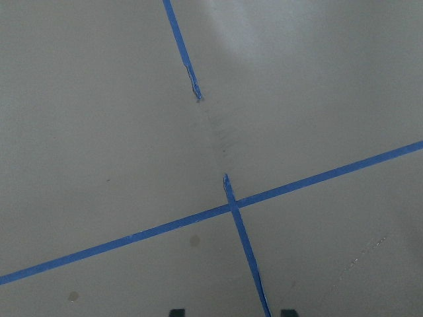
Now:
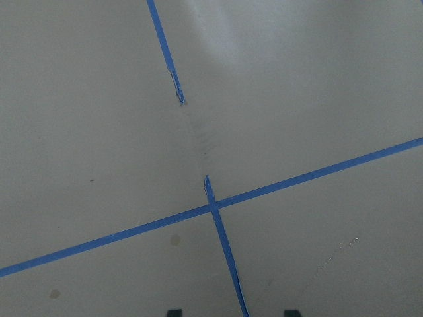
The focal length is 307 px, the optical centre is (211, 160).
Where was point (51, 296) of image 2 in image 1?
[69, 299]
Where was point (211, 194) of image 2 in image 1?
[231, 193]
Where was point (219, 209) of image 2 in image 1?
[240, 209]
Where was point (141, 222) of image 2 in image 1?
[159, 222]
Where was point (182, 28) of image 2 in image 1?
[197, 21]
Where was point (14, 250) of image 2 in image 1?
[32, 252]
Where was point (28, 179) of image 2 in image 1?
[44, 179]
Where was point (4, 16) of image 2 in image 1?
[16, 14]
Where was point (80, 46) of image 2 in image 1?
[94, 43]
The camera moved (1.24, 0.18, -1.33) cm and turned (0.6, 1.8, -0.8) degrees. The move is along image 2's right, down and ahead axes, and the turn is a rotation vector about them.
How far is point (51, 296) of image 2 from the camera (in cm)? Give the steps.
Same point in image 1: (69, 299)
Lens distortion: small
Without the rotation = (69, 299) rotated by (-0.6, -1.8, 0.8) degrees = (54, 303)
Disparity in y = 303 - 296 = 7 px, too small to triangulate
Estimated depth ≈ 37.5 cm
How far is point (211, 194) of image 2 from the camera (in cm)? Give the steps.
Same point in image 1: (231, 193)
Lens distortion: small
Without the rotation = (231, 193) rotated by (-0.6, -1.8, 0.8) degrees = (221, 196)
Disparity in x = 221 - 211 = 10 px
Pixels from centre = 221 - 211 = 10 px
Depth = (focal length × move right - pixels from centre × move ahead) / disparity = (307 × 1.24 - 10 × (-1.33)) / 10 = (380.68 - (-13.3)) / 10 = 393.98 / 10 = 39.4 cm
